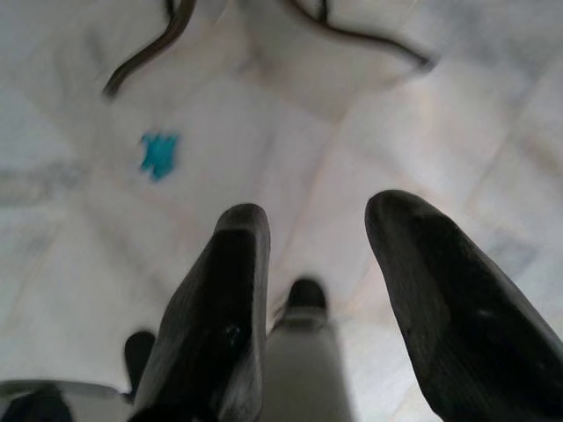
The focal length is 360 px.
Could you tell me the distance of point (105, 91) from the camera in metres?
0.746

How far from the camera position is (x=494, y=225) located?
64.0cm

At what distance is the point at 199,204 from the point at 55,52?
0.534m

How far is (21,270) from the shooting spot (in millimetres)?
684

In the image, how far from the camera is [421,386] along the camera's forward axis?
71 mm

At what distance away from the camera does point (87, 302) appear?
0.665 m

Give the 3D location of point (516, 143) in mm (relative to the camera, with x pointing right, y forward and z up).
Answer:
(436, 653, 119)

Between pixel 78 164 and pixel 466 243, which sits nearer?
pixel 466 243

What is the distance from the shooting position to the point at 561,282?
24.52 inches

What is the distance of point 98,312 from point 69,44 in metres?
0.613

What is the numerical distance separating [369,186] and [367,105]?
0.513 feet

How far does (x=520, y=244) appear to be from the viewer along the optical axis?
0.634 m

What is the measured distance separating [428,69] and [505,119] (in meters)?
0.169

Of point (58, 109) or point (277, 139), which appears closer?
point (277, 139)

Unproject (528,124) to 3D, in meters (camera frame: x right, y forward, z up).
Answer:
(0.459, 0.657, 0.155)

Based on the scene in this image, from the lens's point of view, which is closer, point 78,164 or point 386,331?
point 386,331

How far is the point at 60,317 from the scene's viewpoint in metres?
0.667

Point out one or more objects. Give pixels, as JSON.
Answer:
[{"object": "tiled floor", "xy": [422, 131]}]
